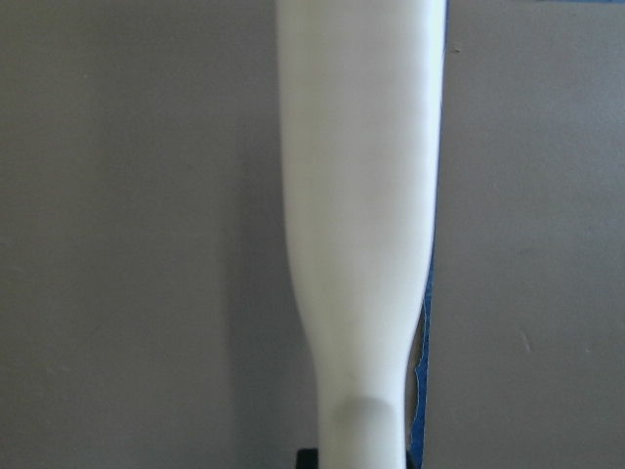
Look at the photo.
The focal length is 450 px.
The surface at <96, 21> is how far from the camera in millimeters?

Approximately 286 mm.

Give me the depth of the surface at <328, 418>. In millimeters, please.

Approximately 143 mm.

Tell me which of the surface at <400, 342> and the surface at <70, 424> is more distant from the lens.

The surface at <70, 424>.

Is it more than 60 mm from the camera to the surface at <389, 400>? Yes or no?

Yes.

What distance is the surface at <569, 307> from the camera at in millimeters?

Approximately 325 mm.

